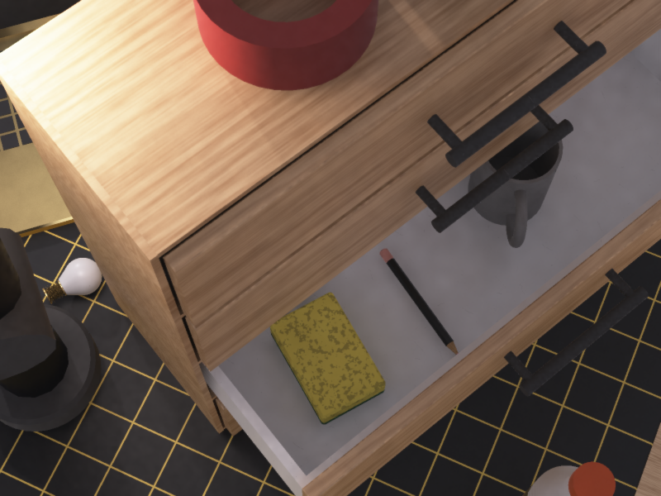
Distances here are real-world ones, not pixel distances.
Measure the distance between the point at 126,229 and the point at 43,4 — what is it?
614mm

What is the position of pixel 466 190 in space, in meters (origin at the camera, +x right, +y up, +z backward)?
(0.119, 0.050, -1.033)

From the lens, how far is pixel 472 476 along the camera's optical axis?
3.484ft

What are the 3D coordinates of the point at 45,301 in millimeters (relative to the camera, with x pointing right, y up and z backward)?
(-271, -51, -1121)

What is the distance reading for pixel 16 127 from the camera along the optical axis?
3.852ft

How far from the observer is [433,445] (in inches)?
42.21

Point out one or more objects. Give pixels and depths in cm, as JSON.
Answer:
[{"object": "sponge", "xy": [327, 358], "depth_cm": 95.3}, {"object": "bulb", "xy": [76, 279], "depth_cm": 109.4}]

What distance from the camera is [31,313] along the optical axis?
0.89 metres

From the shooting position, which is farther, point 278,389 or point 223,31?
point 278,389

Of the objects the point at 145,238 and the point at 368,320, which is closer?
the point at 145,238

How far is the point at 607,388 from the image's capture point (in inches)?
42.96

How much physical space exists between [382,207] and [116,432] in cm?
38.8

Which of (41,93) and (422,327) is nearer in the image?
(41,93)

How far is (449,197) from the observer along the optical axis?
3.382 feet

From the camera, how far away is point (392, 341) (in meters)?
0.98

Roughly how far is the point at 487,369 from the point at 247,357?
20.0 cm

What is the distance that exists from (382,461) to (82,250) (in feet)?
1.28

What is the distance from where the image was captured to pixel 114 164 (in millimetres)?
679
